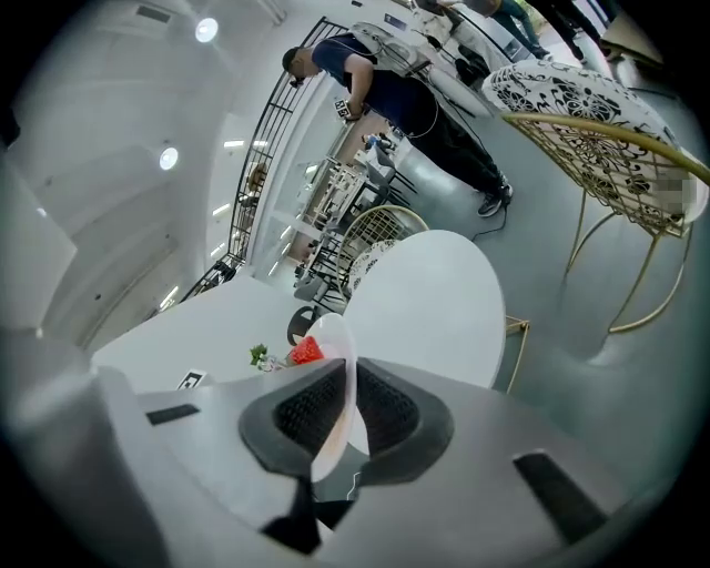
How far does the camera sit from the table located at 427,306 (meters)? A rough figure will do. approximately 0.27 m
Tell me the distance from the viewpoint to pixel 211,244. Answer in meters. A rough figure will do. approximately 4.85 m
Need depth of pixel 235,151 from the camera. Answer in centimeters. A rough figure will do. approximately 329 cm
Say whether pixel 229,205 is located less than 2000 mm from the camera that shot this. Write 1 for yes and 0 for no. 0
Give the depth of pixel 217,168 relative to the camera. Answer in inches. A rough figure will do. approximately 136 in
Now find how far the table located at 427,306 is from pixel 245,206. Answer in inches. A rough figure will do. approximately 231 in
